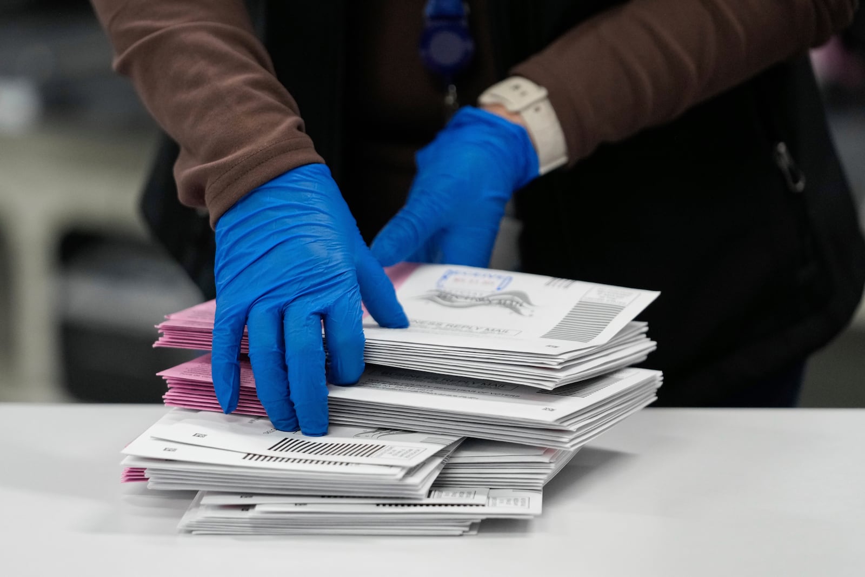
Quick check: how far is the blue nitrile glove at pixel 295,294 from the mail stack on table at pixel 413,412 in millimeters? Digits only.
Answer: 108
Estimate how far from the lens the blue nitrile glove at pixel 295,294 is. Use millimeters. Digits only.
Answer: 746
Measure the point at 653,260 to the point at 571,115, straight line. Use millimeters. Digits only.
Answer: 194
how about the mail stack on table at pixel 413,412, is it farther than 1000 mm from the camera
Reply YES or NO.
Answer: NO.
